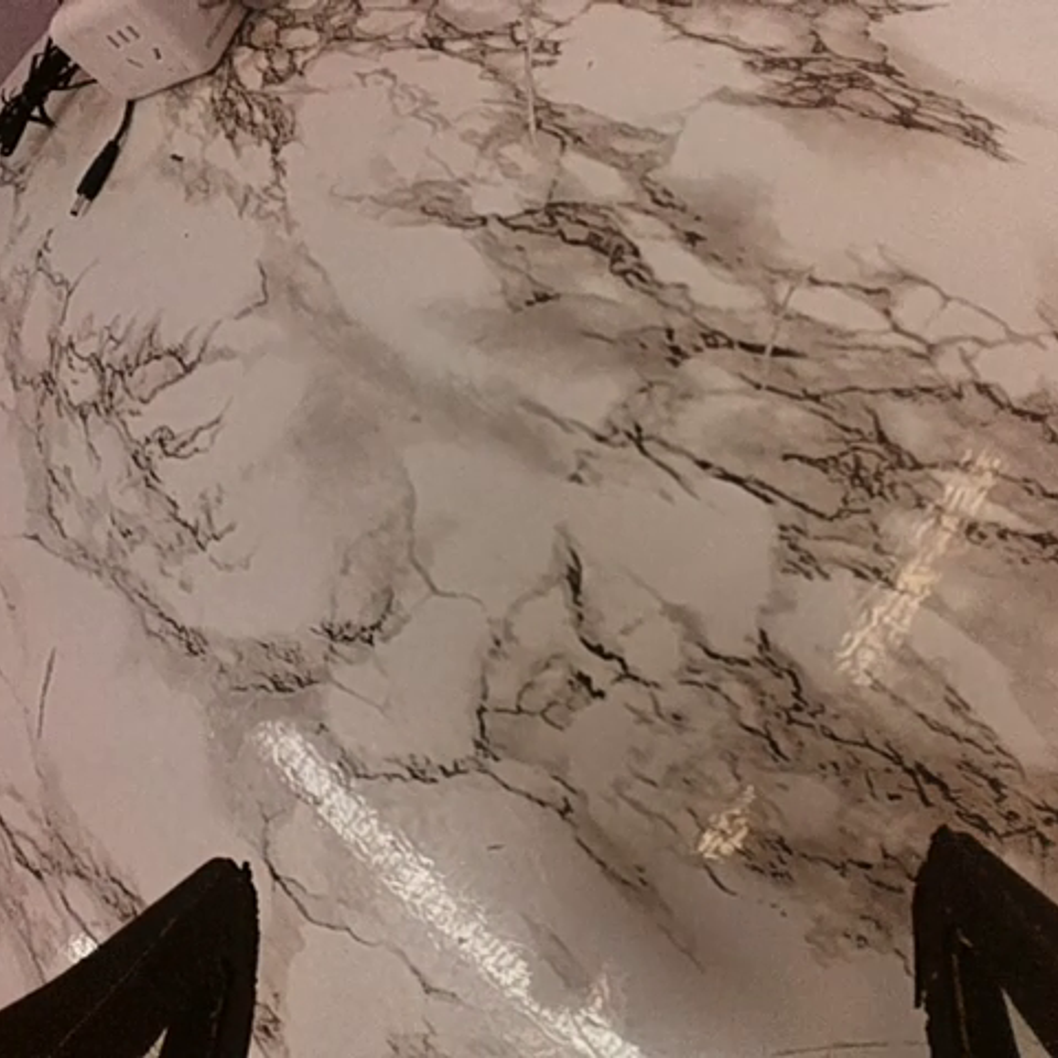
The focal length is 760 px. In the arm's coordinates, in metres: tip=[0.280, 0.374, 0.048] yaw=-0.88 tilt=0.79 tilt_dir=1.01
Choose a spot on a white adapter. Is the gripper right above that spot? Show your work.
White adapter: pixel (137, 45)
Going straight down, the gripper lands at: (640, 863)
Offset right in the image ≈ -0.173 m
Offset up in the image ≈ 0.262 m
Image right, in the arm's axes = (cos(yaw), sin(yaw)) = (cos(-0.88), sin(-0.88)) = (0.637, -0.771)
Image up, in the arm's axes = (-sin(yaw), cos(yaw)) = (0.771, 0.637)
Move = offset right × image right + offset up × image up = -0.173 × (0.637, -0.771) + 0.262 × (0.771, 0.637) = (0.092, 0.300) m
Goal = tip + move = (0.280, 0.374) + (0.092, 0.300) = (0.372, 0.674) m
Length of the move = √(0.092² + 0.300²) = 0.314 m
Lined up (within 0.02 m)? 0.314 ≥ 0.02, so no
